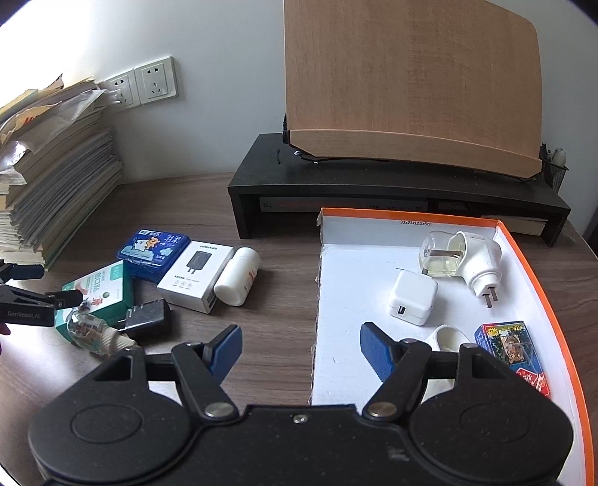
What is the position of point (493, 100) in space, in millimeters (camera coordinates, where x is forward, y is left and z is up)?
(264, -265, 220)

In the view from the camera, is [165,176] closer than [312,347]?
No

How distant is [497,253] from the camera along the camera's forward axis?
23.9 cm

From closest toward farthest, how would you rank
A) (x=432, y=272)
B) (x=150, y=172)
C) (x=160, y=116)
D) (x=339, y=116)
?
(x=432, y=272), (x=339, y=116), (x=160, y=116), (x=150, y=172)

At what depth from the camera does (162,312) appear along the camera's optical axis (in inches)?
9.39

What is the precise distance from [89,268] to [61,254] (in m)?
0.113

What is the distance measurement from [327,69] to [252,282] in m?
0.266

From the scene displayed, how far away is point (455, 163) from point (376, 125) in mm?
114

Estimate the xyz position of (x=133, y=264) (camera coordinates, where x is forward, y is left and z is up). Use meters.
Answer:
(0.281, 0.191, -0.003)

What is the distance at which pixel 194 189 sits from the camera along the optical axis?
45.8 centimetres

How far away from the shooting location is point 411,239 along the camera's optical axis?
0.308m

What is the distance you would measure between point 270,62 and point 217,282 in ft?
1.194

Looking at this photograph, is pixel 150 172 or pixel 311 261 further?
pixel 150 172

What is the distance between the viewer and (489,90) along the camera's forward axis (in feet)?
0.846

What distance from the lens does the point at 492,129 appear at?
0.285m

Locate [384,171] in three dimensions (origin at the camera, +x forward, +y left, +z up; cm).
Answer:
(30.9, -10.1, 10.7)

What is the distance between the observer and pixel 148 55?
34.8cm

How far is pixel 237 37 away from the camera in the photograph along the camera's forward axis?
1.112 ft

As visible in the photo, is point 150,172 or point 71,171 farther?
point 150,172

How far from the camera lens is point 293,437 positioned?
0.049 metres

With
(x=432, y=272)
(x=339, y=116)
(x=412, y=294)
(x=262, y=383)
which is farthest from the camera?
(x=339, y=116)

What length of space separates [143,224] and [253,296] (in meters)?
0.246

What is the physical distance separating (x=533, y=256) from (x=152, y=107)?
69.4 centimetres
